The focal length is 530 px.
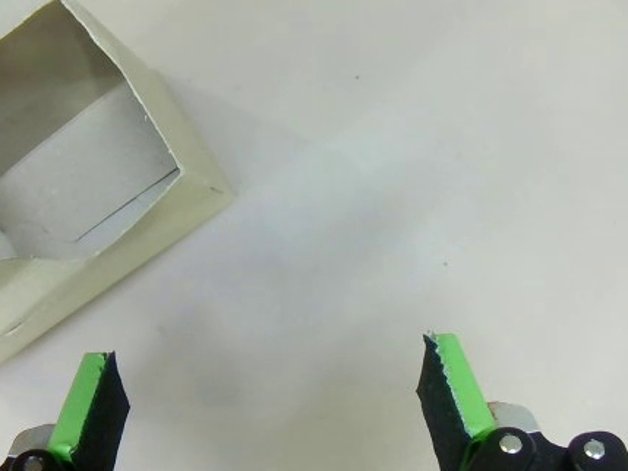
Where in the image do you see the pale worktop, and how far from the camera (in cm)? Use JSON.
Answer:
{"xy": [470, 78], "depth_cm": 24.0}

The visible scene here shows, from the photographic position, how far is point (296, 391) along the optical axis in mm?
239

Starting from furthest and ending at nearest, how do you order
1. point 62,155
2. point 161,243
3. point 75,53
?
point 62,155
point 161,243
point 75,53

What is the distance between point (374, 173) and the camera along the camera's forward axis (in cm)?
24.1

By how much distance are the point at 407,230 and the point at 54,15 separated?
173 millimetres

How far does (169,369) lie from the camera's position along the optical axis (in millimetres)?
242

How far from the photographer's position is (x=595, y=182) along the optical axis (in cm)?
23.5

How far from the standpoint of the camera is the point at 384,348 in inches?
9.37

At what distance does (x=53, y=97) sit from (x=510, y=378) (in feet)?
0.820

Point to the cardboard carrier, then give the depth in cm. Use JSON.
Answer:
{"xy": [44, 173], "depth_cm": 24.8}

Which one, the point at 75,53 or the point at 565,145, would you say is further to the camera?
the point at 565,145

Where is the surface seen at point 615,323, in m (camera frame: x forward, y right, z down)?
(0.233, 0.150, 0.044)

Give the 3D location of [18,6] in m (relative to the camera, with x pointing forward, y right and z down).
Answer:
(0.253, -0.169, -0.133)

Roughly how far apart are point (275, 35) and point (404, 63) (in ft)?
0.209

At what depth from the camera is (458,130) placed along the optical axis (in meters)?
0.240

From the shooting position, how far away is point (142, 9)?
0.249 m

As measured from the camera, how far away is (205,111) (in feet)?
0.807

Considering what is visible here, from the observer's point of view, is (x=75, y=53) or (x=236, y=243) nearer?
(x=75, y=53)

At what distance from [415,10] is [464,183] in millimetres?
88
